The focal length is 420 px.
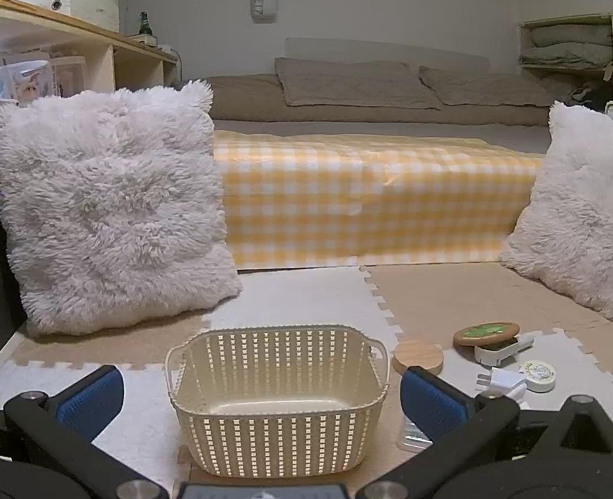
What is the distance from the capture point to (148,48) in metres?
1.334

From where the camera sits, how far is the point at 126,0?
1.739 metres

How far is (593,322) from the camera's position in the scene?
1.967 feet

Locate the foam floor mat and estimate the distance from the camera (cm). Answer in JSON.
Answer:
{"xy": [297, 295], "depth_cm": 70.7}

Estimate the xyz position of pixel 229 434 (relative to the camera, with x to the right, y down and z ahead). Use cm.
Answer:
(-6.1, 15.1, 31.5)

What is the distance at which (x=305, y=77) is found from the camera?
5.967ft

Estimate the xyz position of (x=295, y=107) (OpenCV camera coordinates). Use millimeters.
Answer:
(-39, -603, 1715)

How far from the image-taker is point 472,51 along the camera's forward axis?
2080 mm

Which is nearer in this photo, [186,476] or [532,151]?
[186,476]

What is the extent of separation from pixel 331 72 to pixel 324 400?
1.745 m

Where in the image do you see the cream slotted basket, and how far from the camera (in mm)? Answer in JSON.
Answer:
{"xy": [278, 400], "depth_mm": 456}

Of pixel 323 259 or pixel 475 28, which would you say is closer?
pixel 323 259

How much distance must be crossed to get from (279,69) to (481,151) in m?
1.311

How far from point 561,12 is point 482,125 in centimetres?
84.9

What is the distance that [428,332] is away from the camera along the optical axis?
1.958 ft

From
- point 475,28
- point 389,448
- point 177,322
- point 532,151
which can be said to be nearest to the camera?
point 389,448

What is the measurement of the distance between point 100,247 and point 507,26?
8.158 ft

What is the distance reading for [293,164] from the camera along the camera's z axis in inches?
28.24

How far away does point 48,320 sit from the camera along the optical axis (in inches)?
20.53
